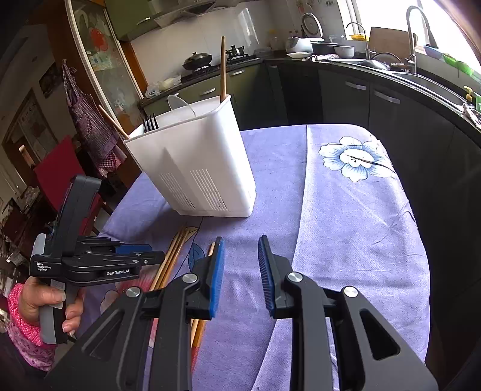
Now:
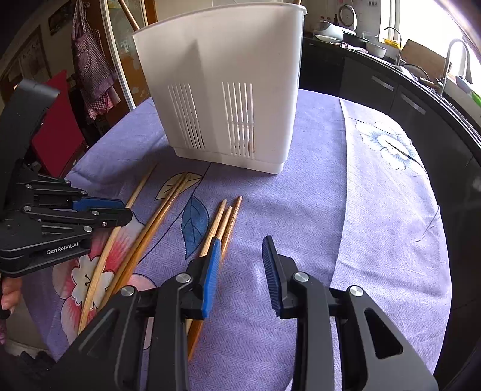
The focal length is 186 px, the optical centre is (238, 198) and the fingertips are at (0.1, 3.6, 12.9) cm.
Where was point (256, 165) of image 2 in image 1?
[232, 214]
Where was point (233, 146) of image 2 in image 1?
[212, 205]
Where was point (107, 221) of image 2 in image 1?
[147, 259]
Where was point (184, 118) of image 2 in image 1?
[176, 192]
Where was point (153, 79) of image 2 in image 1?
[148, 170]
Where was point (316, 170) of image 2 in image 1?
[278, 205]
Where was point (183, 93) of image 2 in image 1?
[170, 178]
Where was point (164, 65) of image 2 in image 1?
[151, 162]
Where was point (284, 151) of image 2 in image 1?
[246, 202]
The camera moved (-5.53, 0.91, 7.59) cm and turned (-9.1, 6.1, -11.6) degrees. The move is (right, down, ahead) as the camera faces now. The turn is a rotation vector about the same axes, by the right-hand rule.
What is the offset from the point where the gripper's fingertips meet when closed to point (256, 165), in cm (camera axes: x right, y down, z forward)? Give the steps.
In image 1: (232, 214)
Lens distortion: small
With the camera's turn undone = (232, 214) rotated by (9.1, -6.1, 11.6) degrees = (212, 181)
Parallax in x = 212 - 256 = -44 px
Pixels from centre = 212 - 238 = -26 px
Depth = (focal length * move right - pixels from centre * move ahead) / parallax = (186 * (-5.53) - (-26) * 7.59) / (-44) = (-1028.58 - (-197.34)) / (-44) = -831.24 / (-44) = 18.9 cm
Right of the camera = (x - centre x) * depth / focal length = (256 - 238) * 18.9 / 186 = 1.8 cm
Down from the camera = (y - centre y) * depth / focal length = (165 - 198) * 18.9 / 186 = -3.4 cm
Offset = (right, down, depth) - fingertips = (1.8, -3.4, 18.9) - (0.1, 3.6, 12.9) = (1.7, -7.0, 6.0) cm
If I closed now, would that point be between the fingertips? no
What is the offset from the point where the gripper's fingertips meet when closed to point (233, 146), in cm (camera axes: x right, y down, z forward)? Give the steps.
In image 1: (212, 205)
Lens distortion: small
With the camera's turn undone = (212, 205) rotated by (9.1, -6.1, 11.6) degrees = (193, 168)
Parallax in x = 193 - 233 = -40 px
Pixels from centre = 193 - 238 = -45 px
Depth = (focal length * move right - pixels from centre * move ahead) / parallax = (186 * (-5.53) - (-45) * 7.59) / (-40) = (-1028.58 - (-341.55)) / (-40) = -687.03 / (-40) = 17.2 cm
Right of the camera: about -0.5 cm
Down from the camera: about -5.0 cm
Offset = (right, down, depth) - fingertips = (-0.5, -5.0, 17.2) - (0.1, 3.6, 12.9) = (-0.6, -8.6, 4.3) cm
If I closed now, would that point be between the fingertips? no
